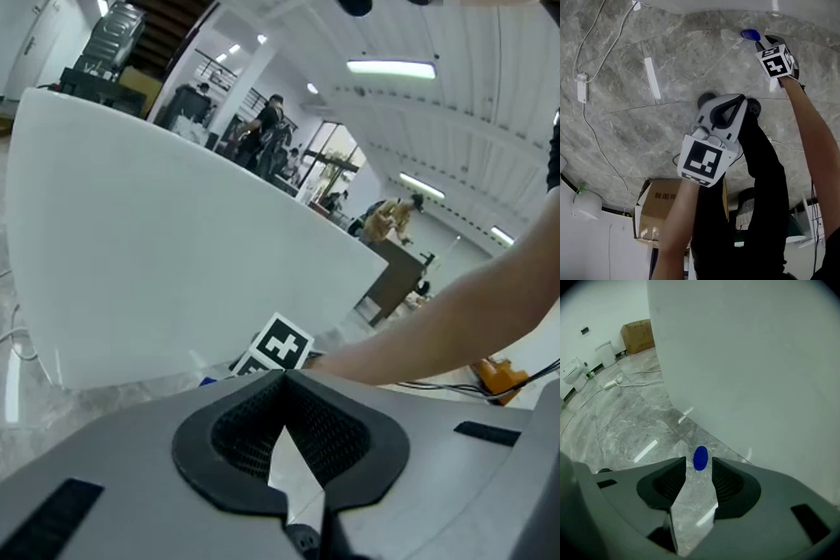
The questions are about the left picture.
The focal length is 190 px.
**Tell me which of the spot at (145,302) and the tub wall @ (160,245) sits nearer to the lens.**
the tub wall @ (160,245)

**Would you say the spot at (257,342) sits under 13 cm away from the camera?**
no

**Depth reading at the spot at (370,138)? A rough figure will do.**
373 cm

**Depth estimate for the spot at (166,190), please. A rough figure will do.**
21 cm

